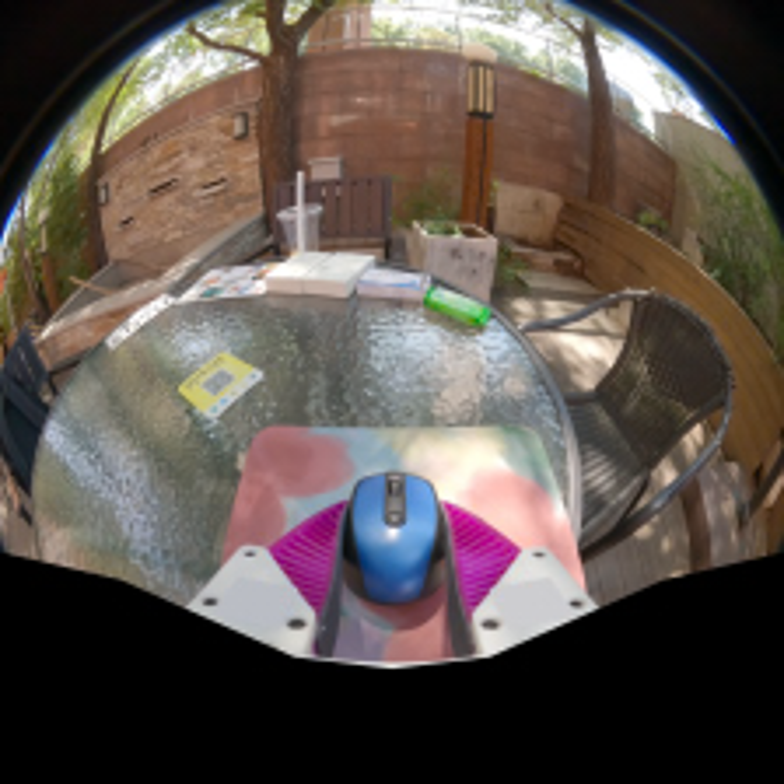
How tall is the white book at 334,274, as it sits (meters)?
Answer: 0.027
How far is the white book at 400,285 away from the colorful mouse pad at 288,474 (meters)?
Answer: 0.318
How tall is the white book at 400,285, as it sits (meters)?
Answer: 0.019
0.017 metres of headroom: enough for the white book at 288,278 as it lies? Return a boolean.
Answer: False
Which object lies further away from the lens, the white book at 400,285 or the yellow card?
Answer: white book
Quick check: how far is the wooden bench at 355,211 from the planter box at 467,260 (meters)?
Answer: 0.787
